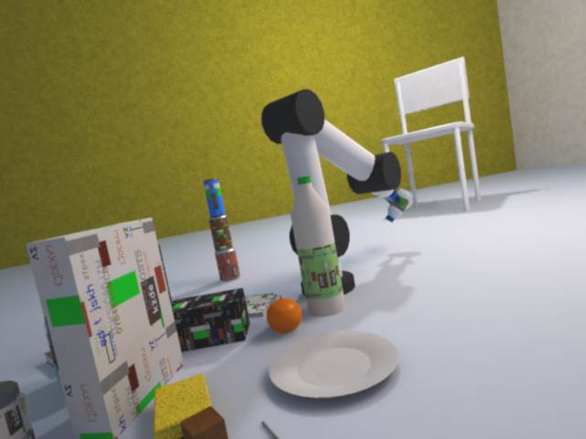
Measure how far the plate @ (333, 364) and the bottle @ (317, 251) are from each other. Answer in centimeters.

approximately 26.2 cm

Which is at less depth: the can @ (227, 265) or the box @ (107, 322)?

the box

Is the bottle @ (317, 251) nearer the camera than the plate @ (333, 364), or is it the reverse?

the plate

